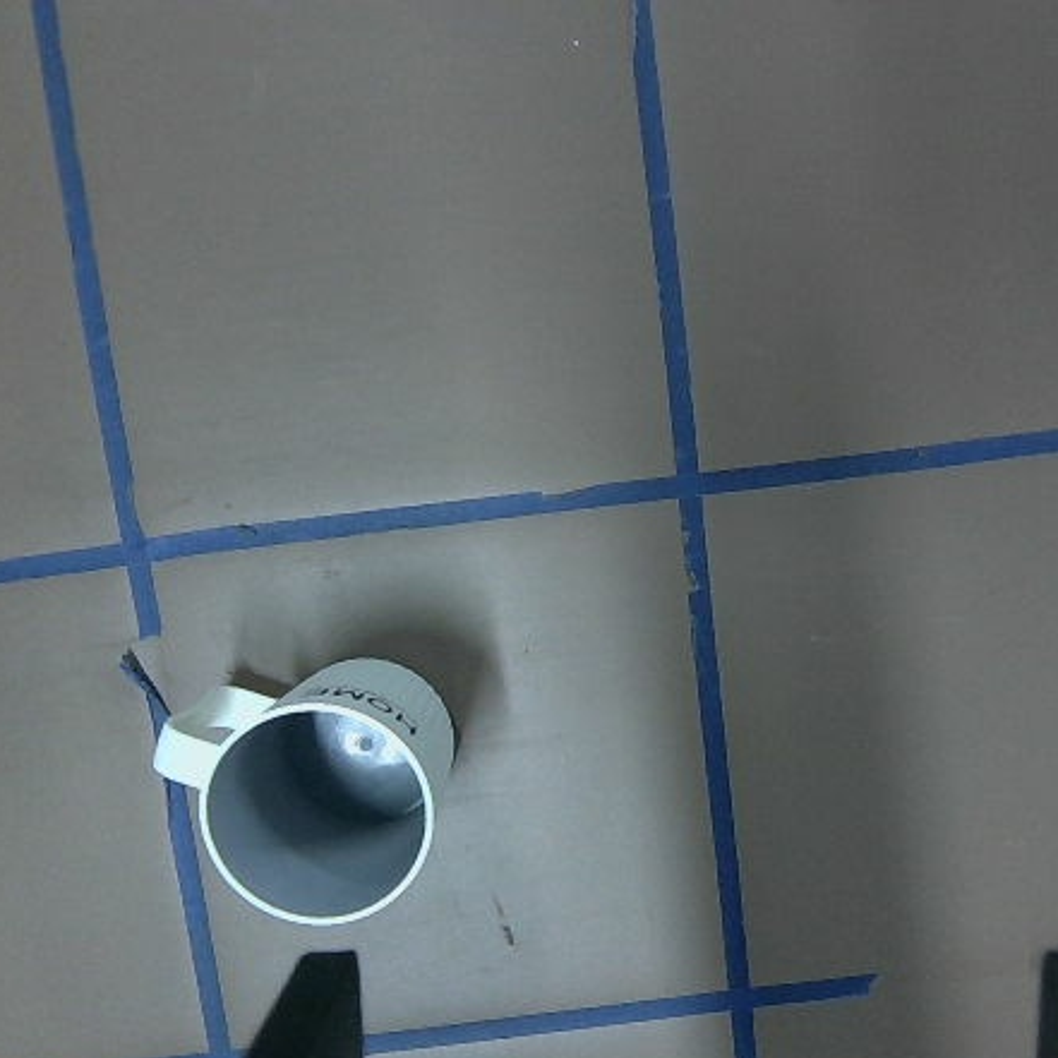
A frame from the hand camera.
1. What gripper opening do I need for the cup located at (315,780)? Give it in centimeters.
11.0 centimetres
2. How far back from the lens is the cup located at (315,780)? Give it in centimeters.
49.4 centimetres
